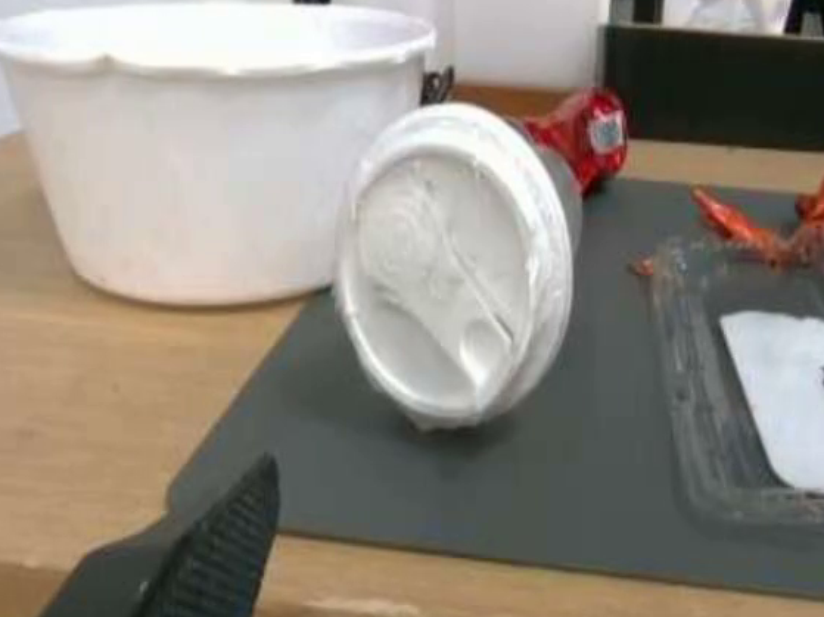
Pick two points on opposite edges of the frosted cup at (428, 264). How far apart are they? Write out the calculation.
Actual size ≈ 8.4 cm
Edges: (336, 254), (574, 281)
Apparent size = √((574 - 336)² + (281 - 254)²) = 240 px
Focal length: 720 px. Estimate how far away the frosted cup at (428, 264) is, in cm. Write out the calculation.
Distance = focal length · actual size / apparent size = 720 · 8.4 / 240 = 25.2 cm
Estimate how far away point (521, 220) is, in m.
0.236
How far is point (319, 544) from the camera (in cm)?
23.5
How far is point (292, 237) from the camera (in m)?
0.353
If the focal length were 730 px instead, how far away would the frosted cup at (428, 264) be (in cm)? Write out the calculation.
Distance = focal length · actual size / apparent size = 730 · 8.4 / 240 = 25.6 cm
